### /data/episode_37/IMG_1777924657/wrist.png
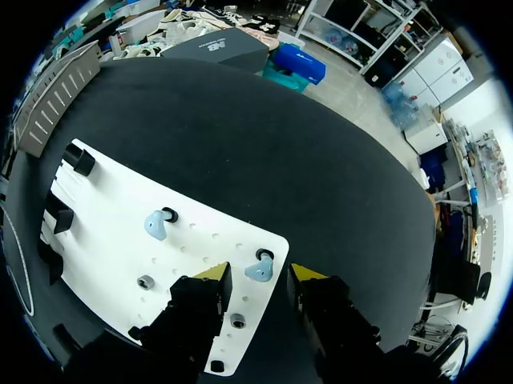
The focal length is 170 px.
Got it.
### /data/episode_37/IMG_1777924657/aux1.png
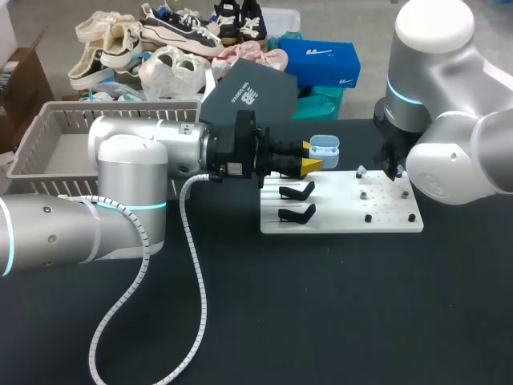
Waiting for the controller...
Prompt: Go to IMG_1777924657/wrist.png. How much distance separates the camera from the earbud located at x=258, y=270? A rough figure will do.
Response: 99 mm

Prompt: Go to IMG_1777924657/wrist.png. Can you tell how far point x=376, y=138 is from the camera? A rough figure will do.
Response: 1379 mm

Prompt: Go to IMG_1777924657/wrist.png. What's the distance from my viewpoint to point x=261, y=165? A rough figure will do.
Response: 157 mm

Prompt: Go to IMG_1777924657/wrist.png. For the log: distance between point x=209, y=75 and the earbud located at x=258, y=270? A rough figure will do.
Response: 232 mm

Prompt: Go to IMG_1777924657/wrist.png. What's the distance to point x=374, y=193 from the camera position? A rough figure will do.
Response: 185 mm

